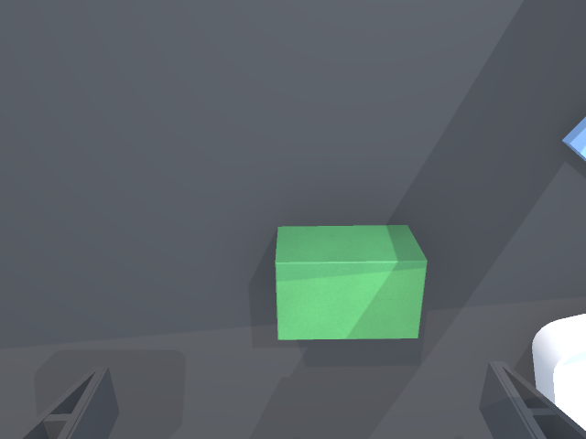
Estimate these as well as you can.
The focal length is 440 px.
From where this photo was taken, how far away is the spot at (x=172, y=342)?
=> 24.5 cm.
From where this photo was taken, how far away is the block at pixel (x=349, y=283)?
=> 18.6 cm.
From where this photo was taken, how far away is the spot at (x=519, y=78)?
=> 18.8 cm.
